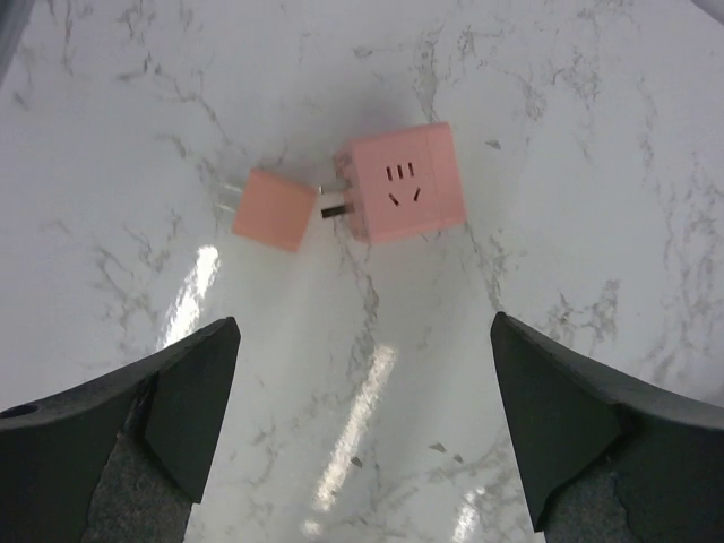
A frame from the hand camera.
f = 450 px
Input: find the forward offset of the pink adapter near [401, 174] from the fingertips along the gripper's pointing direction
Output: Approx. 12 cm.
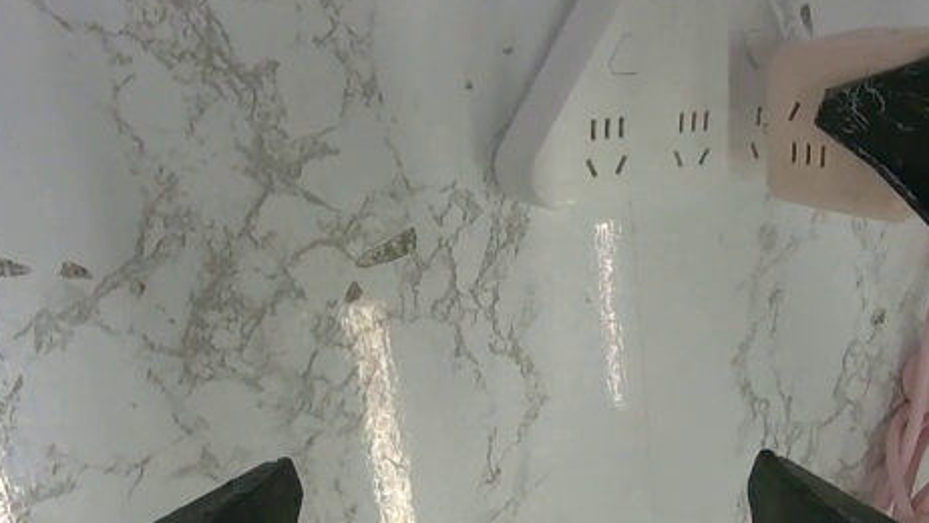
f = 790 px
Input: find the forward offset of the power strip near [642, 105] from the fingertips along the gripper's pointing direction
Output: Approx. 19 cm.
